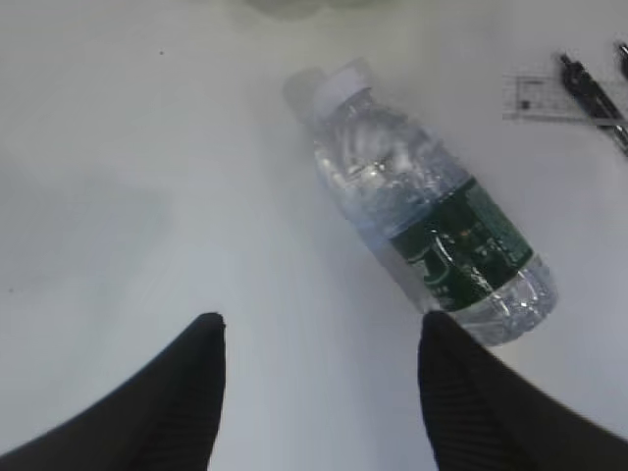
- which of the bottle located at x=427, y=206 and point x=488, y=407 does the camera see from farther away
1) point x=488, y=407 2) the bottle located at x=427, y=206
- 2
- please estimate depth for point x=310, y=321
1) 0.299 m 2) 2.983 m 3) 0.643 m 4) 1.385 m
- 1
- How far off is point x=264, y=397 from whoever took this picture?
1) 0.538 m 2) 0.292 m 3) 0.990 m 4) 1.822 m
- 2
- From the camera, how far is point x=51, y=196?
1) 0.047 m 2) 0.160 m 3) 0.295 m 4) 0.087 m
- 3
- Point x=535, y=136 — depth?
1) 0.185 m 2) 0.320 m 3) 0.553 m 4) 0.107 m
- 2
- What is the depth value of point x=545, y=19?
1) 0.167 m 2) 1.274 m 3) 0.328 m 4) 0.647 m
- 3
